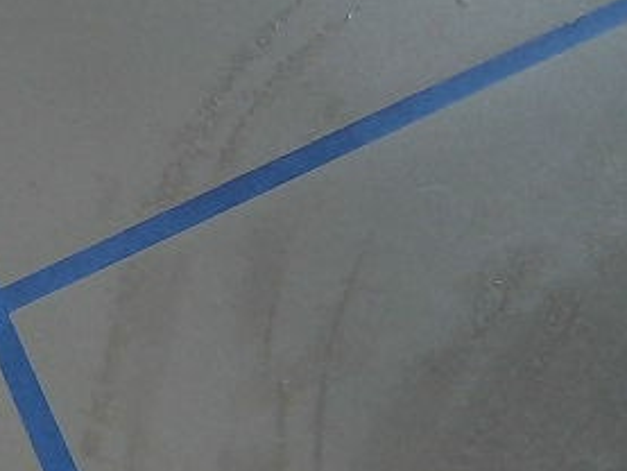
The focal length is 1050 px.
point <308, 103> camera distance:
39.3 centimeters
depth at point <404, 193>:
37.4 centimeters
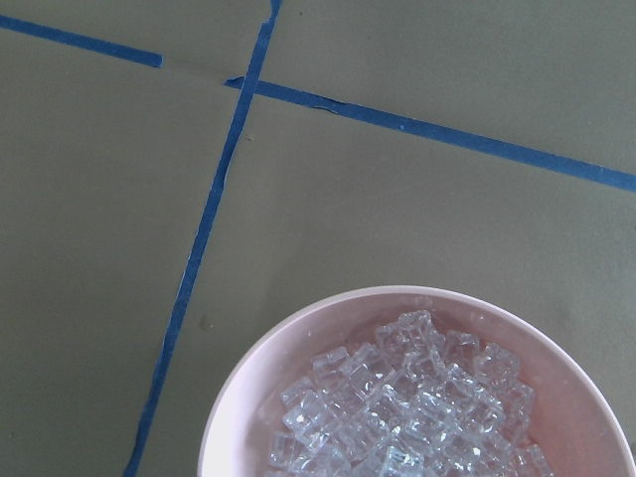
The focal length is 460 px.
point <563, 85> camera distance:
29.7 centimeters
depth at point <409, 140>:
31.3 centimeters
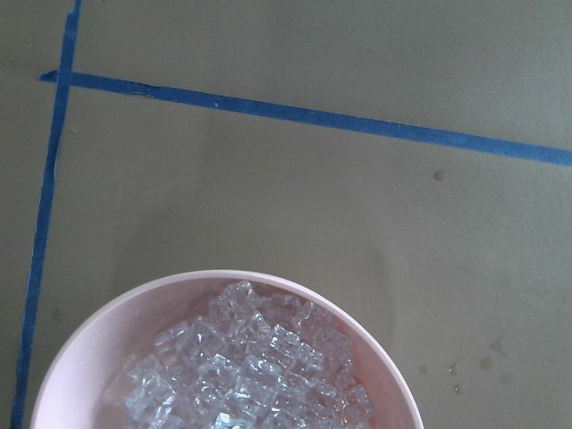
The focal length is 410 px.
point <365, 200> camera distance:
28.9 centimeters
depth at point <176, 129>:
29.6 centimeters
